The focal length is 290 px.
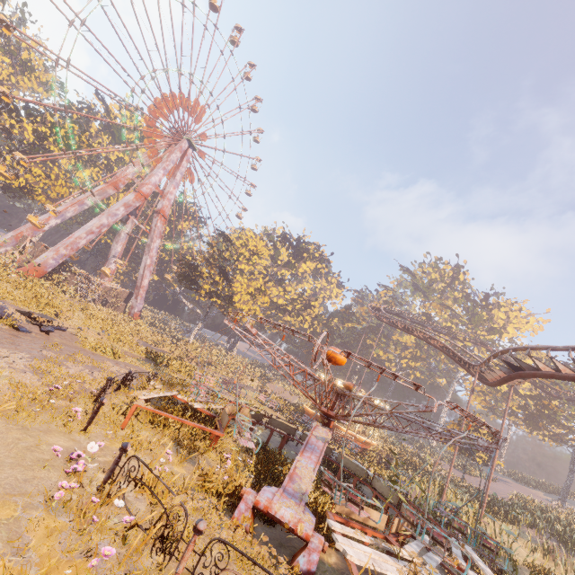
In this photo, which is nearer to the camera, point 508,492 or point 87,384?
point 87,384

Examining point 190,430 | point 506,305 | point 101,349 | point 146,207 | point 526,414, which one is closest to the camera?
point 190,430

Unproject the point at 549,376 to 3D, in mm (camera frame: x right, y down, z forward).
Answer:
(12483, 4261, 13703)

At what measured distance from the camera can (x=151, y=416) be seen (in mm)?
8641

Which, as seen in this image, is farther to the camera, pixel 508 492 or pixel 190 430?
pixel 508 492

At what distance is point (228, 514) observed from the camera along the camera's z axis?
5.96 m

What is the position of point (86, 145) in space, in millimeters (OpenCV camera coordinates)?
(-28876, -20349, 41344)

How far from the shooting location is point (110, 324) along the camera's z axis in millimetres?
24797

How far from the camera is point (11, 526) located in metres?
3.38

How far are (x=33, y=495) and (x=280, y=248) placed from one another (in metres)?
51.5

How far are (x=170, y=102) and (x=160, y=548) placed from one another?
48.4 meters

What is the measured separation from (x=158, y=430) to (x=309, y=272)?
184 ft

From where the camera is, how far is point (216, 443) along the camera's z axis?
8.82m

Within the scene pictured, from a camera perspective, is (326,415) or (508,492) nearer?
(326,415)

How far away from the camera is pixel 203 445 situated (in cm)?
899

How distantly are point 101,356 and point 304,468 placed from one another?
41.0ft

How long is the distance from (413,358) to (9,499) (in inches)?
2569

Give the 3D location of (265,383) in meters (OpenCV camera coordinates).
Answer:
(-3.54, 15.39, 46.25)

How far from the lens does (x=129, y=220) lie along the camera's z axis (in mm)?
43812

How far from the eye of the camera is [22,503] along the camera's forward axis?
3779 millimetres

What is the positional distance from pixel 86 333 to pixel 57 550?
55.4ft

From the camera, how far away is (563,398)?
36562mm

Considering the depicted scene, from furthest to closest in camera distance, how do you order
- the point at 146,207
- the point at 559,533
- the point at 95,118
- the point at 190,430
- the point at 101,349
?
the point at 146,207, the point at 95,118, the point at 559,533, the point at 101,349, the point at 190,430
